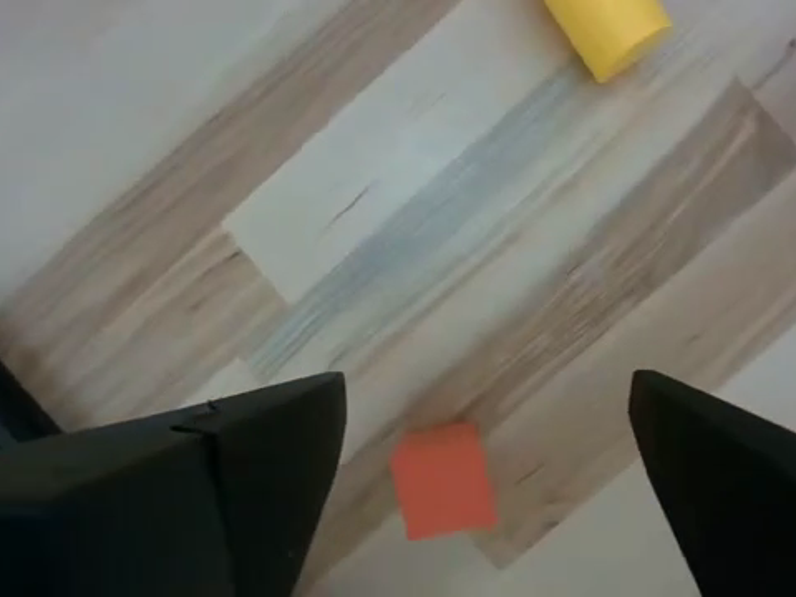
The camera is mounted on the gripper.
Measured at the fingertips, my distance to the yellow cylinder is 13.5 centimetres.
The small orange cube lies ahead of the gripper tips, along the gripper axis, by 5.3 centimetres.
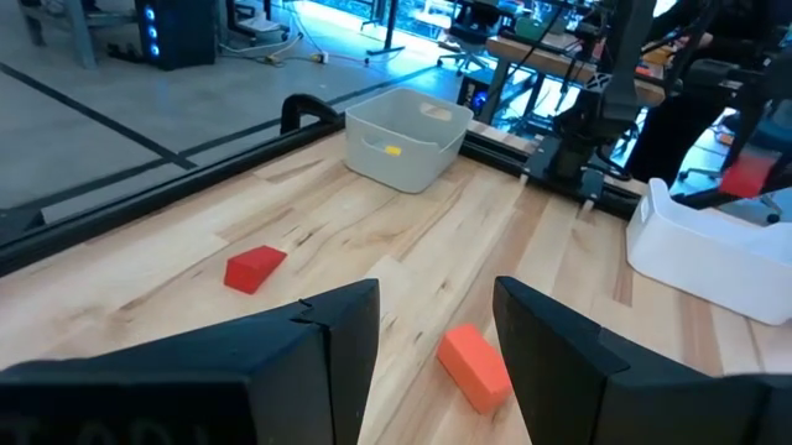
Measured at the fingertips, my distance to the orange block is 22.5 centimetres.
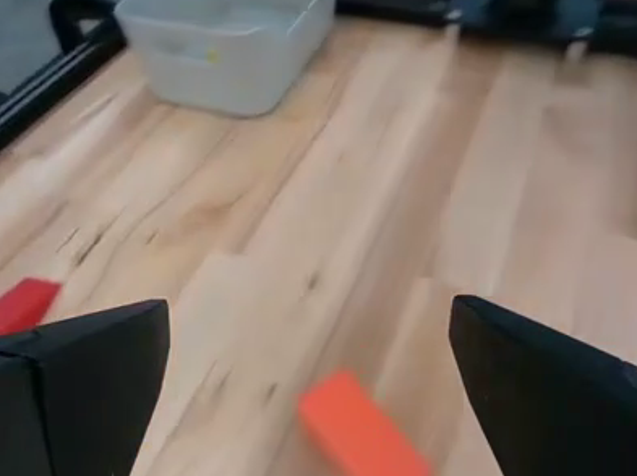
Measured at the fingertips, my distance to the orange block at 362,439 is 14.9 centimetres.
